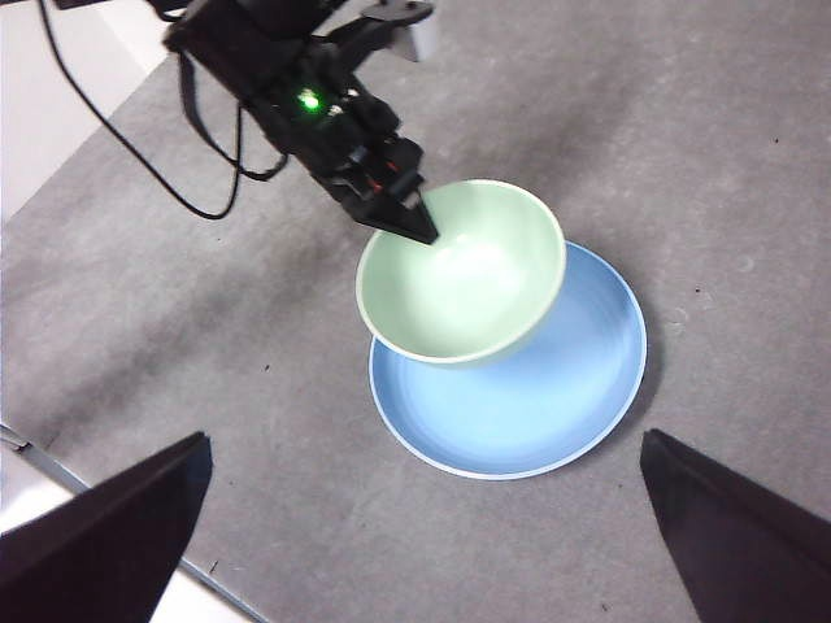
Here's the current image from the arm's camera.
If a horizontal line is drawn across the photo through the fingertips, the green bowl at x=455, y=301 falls above it.
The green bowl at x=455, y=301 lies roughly 29.2 cm from the fingertips.
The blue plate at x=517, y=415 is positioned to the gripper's right.
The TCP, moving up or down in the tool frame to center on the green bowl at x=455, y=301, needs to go 7.2 cm down.
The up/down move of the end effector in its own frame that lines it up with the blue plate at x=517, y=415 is 14.5 cm down.
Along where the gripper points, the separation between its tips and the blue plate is 24.9 cm.
